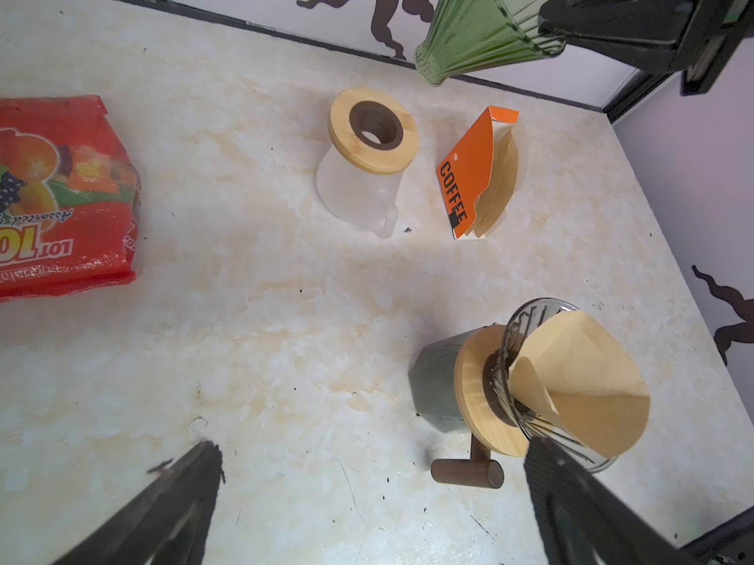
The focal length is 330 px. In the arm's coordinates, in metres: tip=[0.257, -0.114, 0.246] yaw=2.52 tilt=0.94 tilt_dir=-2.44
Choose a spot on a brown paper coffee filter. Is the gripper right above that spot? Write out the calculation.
Brown paper coffee filter: pixel (574, 376)
Going straight down, the gripper lands at: (289, 446)
Gap right in the picture ≈ 0.200 m
Gap up in the picture ≈ 0.045 m
Picture right, in the arm's axes = (cos(yaw), sin(yaw)) = (cos(2.52), sin(2.52)) = (-0.813, 0.582)
Picture up, in the arm's axes = (-sin(yaw), cos(yaw)) = (-0.582, -0.813)
Move = gap right · picture right + gap up · picture up = 0.200 · (-0.813, 0.582) + 0.045 · (-0.582, -0.813) = (-0.189, 0.080) m
Target = tip + move = (0.257, -0.114) + (-0.189, 0.080) = (0.068, -0.034) m
Distance to move = √((-0.189)² + 0.080²) = 0.205 m
Lined up (within 0.02 m)? 0.205 ≥ 0.02, so no
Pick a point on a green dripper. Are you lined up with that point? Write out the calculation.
Green dripper: pixel (484, 33)
Going straight down, the gripper lands at: (289, 446)
Gap right in the picture ≈ 0.075 m
Gap up in the picture ≈ 0.222 m
Picture right, in the arm's axes = (cos(yaw), sin(yaw)) = (cos(2.52), sin(2.52)) = (-0.813, 0.582)
Picture up, in the arm's axes = (-sin(yaw), cos(yaw)) = (-0.582, -0.813)
Move = gap right · picture right + gap up · picture up = 0.075 · (-0.813, 0.582) + 0.222 · (-0.582, -0.813) = (-0.190, -0.137) m
Target = tip + move = (0.257, -0.114) + (-0.190, -0.137) = (0.067, -0.251) m
Distance to move = √((-0.190)² + (-0.137)²) = 0.234 m
Lined up (within 0.02 m)? 0.234 ≥ 0.02, so no
